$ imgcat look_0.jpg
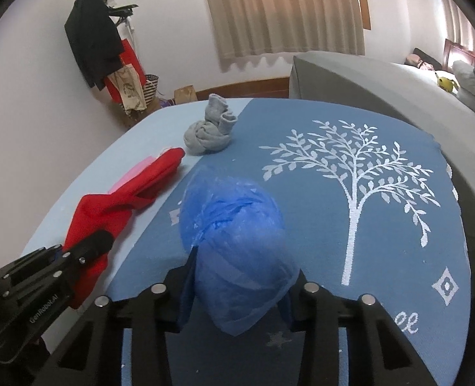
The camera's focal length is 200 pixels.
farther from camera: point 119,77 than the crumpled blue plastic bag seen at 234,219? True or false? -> True.
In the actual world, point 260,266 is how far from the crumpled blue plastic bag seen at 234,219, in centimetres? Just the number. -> 3.5
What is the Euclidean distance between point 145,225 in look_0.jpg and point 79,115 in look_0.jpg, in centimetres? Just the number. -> 135.2
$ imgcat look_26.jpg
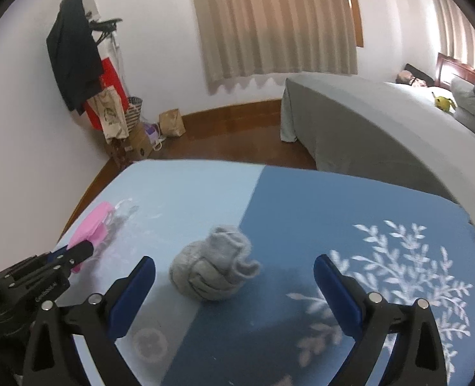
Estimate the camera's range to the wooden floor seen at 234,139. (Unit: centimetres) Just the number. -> 160.0
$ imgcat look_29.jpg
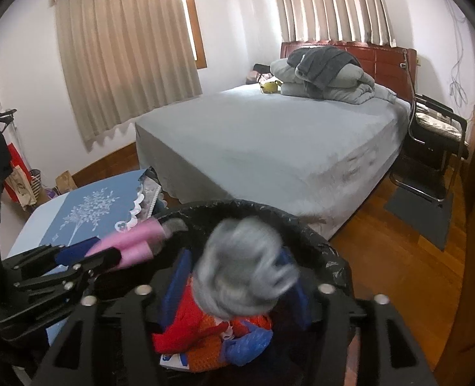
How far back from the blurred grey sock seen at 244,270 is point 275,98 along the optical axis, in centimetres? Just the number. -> 123.6
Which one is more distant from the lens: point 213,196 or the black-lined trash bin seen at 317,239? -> point 213,196
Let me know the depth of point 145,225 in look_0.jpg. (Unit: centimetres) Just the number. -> 17.2
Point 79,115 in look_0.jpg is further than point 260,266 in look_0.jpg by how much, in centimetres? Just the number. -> 84.9
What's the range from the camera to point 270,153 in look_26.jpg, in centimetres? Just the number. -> 135.1
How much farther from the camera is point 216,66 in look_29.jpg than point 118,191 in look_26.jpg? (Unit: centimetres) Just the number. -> 202.8
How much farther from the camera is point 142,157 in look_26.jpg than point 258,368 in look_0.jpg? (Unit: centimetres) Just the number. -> 142.6
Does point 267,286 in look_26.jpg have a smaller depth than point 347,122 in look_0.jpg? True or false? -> True.
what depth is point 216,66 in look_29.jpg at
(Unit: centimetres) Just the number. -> 231.8
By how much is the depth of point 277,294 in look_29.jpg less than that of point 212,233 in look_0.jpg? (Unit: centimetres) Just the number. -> 2.4
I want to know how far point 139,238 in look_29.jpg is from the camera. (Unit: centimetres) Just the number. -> 16.1
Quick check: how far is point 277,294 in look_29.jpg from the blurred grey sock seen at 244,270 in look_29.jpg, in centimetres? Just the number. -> 1.9
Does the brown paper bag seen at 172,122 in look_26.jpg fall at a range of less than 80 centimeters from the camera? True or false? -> False.
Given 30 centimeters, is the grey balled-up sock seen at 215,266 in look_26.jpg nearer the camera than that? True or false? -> True.
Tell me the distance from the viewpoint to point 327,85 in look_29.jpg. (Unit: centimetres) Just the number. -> 106.4
